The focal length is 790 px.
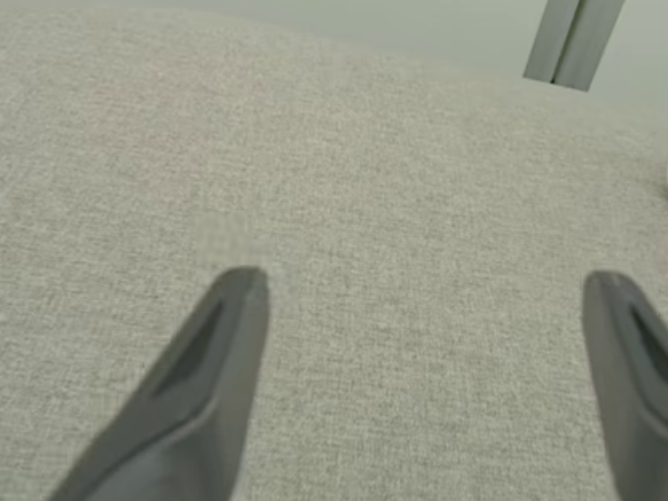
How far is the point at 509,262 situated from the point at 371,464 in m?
0.12

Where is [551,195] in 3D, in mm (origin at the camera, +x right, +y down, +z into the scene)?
(103, -27, 362)

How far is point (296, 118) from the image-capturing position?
1.250ft

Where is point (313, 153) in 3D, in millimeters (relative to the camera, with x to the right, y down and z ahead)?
(-8, -44, 354)

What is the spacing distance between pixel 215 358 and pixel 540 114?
1.290ft

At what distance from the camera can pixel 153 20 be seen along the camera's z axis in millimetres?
466

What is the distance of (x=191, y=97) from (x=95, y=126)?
53 mm

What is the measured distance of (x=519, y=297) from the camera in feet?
0.97

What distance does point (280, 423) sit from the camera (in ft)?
0.77

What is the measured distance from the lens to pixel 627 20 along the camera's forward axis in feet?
2.57

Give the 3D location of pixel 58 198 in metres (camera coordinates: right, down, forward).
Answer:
(-0.102, -0.020, 0.301)

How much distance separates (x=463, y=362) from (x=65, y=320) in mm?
130

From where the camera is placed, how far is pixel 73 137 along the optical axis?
33.5 centimetres

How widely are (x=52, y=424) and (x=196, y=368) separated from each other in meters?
0.15

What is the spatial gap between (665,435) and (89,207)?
25.7 centimetres

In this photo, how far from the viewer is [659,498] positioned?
0.08 metres

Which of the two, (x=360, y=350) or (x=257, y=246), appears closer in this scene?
(x=360, y=350)

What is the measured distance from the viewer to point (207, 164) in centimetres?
33.3

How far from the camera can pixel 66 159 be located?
32.3cm
